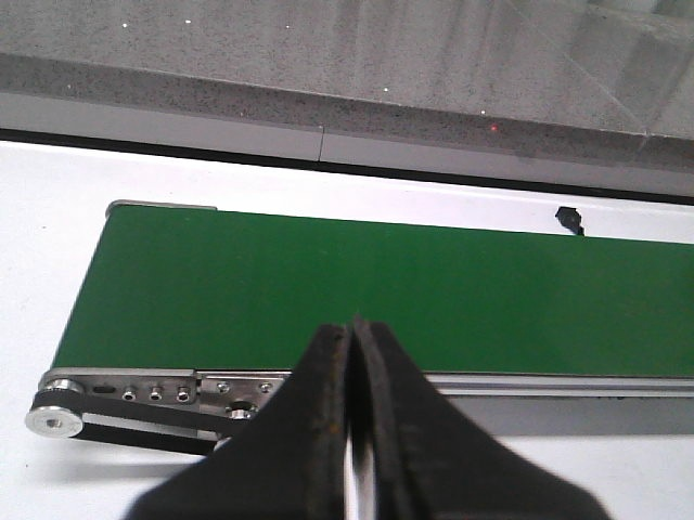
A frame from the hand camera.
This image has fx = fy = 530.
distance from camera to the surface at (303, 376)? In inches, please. roughly 3.6in
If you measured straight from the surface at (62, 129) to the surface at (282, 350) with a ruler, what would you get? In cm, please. roughly 39.7cm
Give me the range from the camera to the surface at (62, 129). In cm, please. roughly 56.4cm
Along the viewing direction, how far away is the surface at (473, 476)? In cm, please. roughly 6.2cm
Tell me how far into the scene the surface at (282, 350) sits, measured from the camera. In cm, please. roughly 32.6cm
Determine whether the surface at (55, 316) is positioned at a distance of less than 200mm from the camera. no
